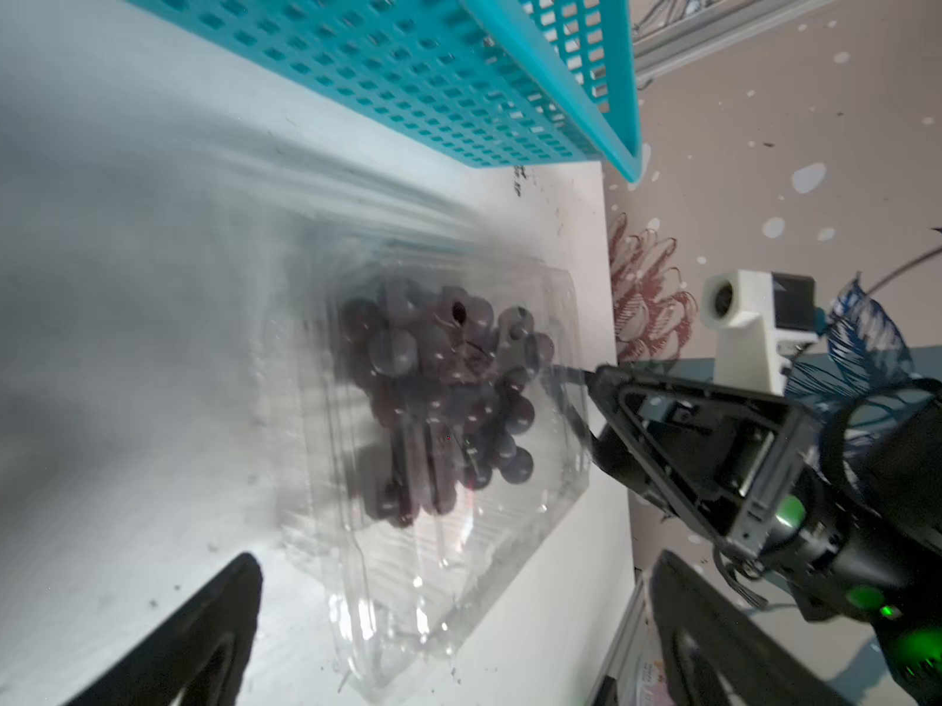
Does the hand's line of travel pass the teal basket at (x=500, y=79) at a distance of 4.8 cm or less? No
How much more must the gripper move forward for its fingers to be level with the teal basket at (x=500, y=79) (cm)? 11.2 cm
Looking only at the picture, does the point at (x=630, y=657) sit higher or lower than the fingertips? Lower
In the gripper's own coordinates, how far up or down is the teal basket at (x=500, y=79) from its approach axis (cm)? 10.4 cm up
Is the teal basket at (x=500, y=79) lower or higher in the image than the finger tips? Higher
